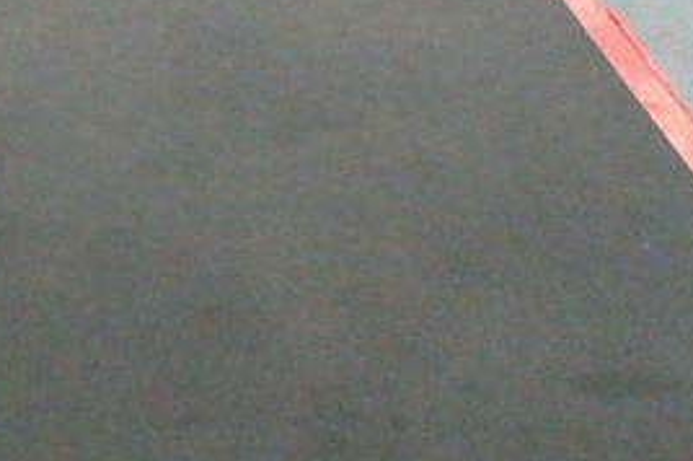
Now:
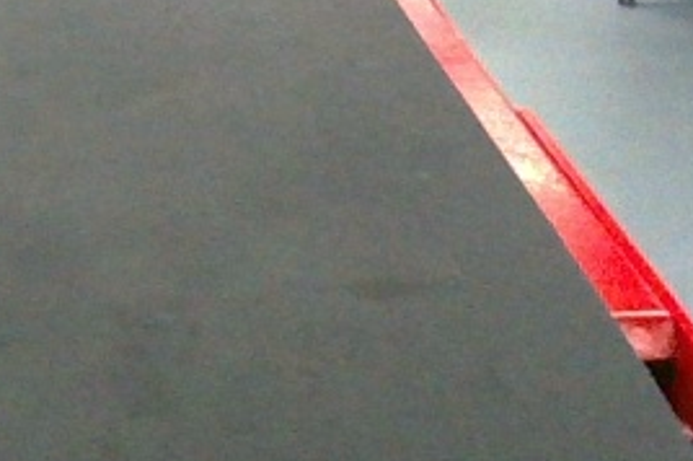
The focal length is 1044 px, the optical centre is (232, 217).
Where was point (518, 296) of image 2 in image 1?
out of view
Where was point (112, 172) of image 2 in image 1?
[293, 220]
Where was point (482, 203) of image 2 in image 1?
out of view
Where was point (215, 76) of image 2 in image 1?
[396, 113]
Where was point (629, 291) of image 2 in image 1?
out of view
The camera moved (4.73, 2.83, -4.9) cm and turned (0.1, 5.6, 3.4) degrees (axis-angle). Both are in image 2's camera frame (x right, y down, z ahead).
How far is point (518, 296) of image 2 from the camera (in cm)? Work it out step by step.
In image 1: out of view, so can't triangulate
Estimated depth ≈ 50.1 cm
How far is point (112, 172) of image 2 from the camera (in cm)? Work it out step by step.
In image 1: (293, 220)
Lens distortion: small
Without the rotation = (293, 220) rotated by (-0.1, -5.6, -3.4) degrees = (191, 221)
Disparity in x = 191 - 112 = 79 px
Pixels from centre = 191 - 232 = -41 px
Depth = (focal length · move right - pixels from centre · move ahead) / disparity = (1044 · 4.73 - (-41) · (-4.9)) / 79 = (4938.12 - 200.9) / 79 = 4737.22 / 79 = 60.0 cm
